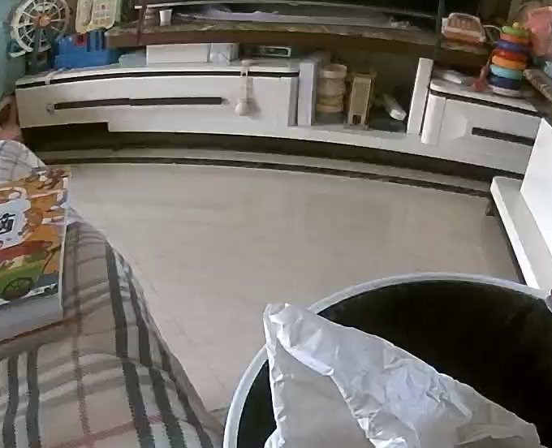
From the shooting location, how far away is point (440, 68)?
1.517 m

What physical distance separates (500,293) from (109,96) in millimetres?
1675

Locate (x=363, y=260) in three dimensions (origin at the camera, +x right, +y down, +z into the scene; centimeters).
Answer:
(20.6, 8.8, 119.7)

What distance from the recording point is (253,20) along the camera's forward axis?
5.274 ft

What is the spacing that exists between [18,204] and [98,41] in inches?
62.45

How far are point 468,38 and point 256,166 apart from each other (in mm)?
769

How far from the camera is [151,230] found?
1.360m

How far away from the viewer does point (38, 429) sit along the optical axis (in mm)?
202

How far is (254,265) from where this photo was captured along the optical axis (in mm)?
1201

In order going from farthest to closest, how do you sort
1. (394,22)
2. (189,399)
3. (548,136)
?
(394,22)
(548,136)
(189,399)

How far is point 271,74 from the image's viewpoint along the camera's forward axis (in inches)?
61.67

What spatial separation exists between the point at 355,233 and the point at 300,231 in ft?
0.465

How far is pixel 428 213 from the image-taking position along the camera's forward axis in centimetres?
139.6

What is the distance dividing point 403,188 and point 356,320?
52.46 inches

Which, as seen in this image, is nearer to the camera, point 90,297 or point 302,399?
point 302,399

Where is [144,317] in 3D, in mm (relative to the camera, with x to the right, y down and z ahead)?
(-78, 50, 291)

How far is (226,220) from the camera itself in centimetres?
138.0

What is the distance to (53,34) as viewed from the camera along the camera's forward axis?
1.751 metres

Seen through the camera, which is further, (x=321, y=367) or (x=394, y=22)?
(x=394, y=22)

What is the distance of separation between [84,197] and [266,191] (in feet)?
1.918

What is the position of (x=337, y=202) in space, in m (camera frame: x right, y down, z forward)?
(0.171, -0.060, 1.449)

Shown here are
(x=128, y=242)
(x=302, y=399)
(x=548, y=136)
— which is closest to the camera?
(x=302, y=399)

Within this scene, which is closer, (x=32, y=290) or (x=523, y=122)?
(x=32, y=290)
